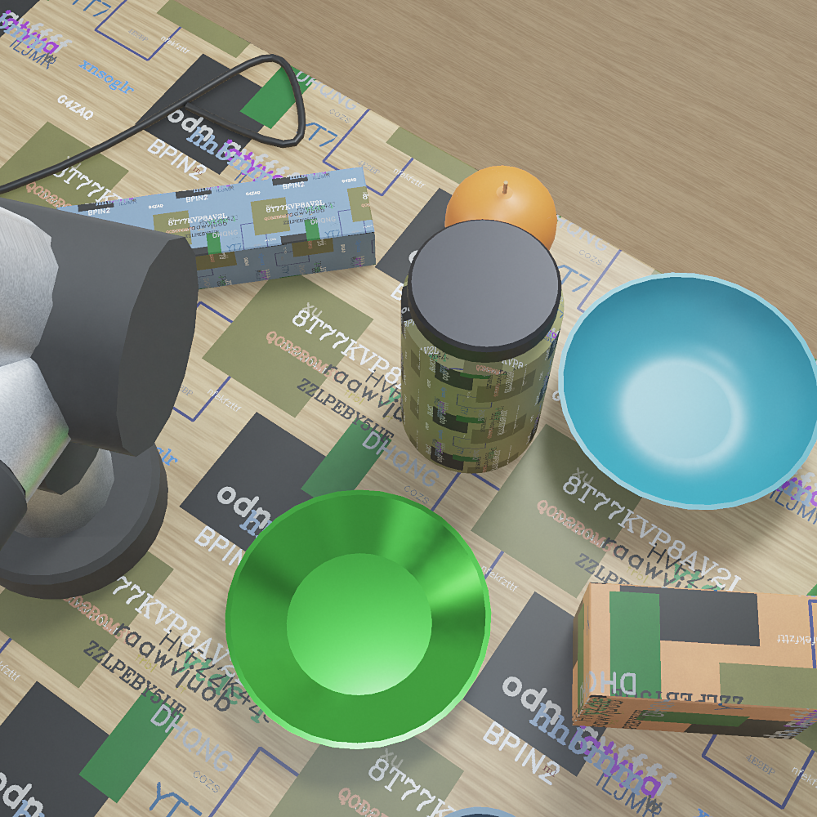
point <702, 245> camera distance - 160.3 centimetres
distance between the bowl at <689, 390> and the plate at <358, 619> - 24.3 centimetres
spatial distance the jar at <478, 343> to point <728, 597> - 18.3 centimetres
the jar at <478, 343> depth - 61.2 centimetres
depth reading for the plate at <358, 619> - 70.7 centimetres
